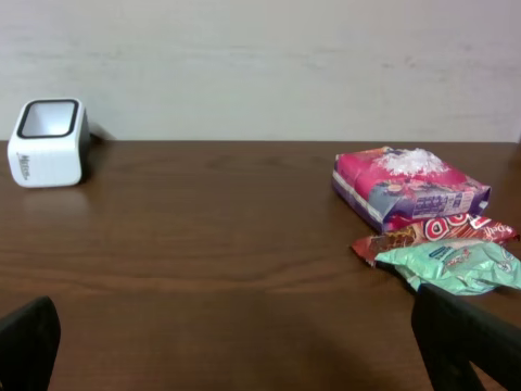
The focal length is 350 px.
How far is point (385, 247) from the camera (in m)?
0.349
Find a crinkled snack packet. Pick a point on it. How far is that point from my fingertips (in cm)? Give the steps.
Where the fingertips would meet: at (226, 323), depth ≈ 9.5 cm
Crinkled snack packet: at (465, 226), depth ≈ 37.0 cm
Ahead = object depth − fingertip depth = 37.0 − 9.5 = 27.5 cm
Right of the fingertips ≈ 25.3 cm
Down from the fingertips ≈ 0.0 cm
Total distance = √(ahead² + right² + down²) = √(27.5² + 25.3² + 0.0²) = 37.4 cm
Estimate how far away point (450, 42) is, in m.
0.551
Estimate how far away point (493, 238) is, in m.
0.355
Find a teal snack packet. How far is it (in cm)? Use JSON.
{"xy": [467, 266], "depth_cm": 30.8}
